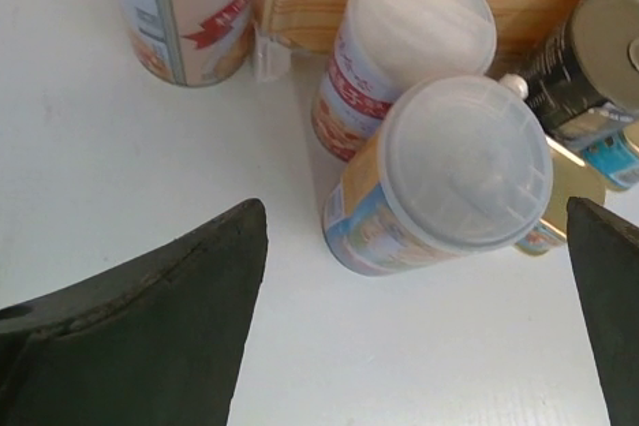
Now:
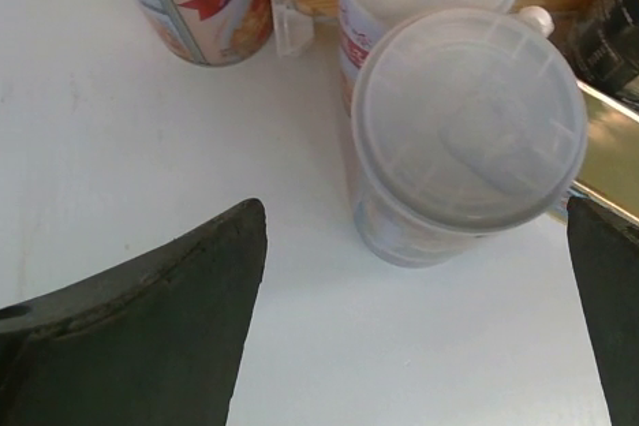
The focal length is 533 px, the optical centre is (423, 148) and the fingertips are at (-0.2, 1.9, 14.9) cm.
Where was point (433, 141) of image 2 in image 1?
[442, 178]
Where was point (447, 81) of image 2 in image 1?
[453, 132]
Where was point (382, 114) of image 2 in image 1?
[407, 156]
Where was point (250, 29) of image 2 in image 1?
[232, 56]
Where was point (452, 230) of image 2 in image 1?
[452, 249]
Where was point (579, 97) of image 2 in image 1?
[547, 148]
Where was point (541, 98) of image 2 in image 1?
[520, 148]
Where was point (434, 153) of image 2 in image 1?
[443, 188]
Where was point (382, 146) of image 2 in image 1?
[407, 182]
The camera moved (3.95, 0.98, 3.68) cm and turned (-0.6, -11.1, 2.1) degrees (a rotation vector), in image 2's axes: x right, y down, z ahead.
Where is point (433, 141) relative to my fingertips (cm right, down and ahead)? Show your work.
Match in image 1: (442, 178)
Lens distortion: small
Corrected for the turn = (442, 178) rotated by (0.6, 11.1, -2.1) degrees = (548, 170)
Disparity in x = 548 - 433 = 115 px
Pixels from centre = 548 - 423 = 125 px
Depth = (focal length * move right - pixels from centre * move ahead) / disparity = (533 * 3.95 - 125 * 3.68) / 115 = (2105.35 - 460) / 115 = 1645.35 / 115 = 14.3 cm
Right of the camera = (x - centre x) * depth / focal length = (433 - 423) * 14.3 / 533 = 0.3 cm
Down from the camera = (y - centre y) * depth / focal length = (141 - 148) * 14.3 / 533 = -0.2 cm
Offset = (right, down, depth) - fingertips = (0.3, -0.2, 14.3) - (-0.2, 1.9, 14.9) = (0.5, -2.1, -0.6) cm
Between the fingers? maybe
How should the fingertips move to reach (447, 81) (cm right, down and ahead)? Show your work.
Match in image 1: (453, 132)
Lens distortion: small
Corrected for the turn = (453, 132) rotated by (0.6, 11.1, -2.1) degrees = (558, 123)
Disparity in x = 558 - 447 = 111 px
Pixels from centre = 558 - 423 = 135 px
Depth = (focal length * move right - pixels from centre * move ahead) / disparity = (533 * 3.95 - 135 * 3.68) / 111 = (2105.35 - 496.8) / 111 = 1608.55 / 111 = 14.5 cm
Right of the camera = (x - centre x) * depth / focal length = (447 - 423) * 14.5 / 533 = 0.7 cm
Down from the camera = (y - centre y) * depth / focal length = (81 - 148) * 14.5 / 533 = -1.8 cm
Offset = (right, down, depth) - fingertips = (0.7, -1.8, 14.5) - (-0.2, 1.9, 14.9) = (0.9, -3.7, -0.4) cm
Between the fingers? no
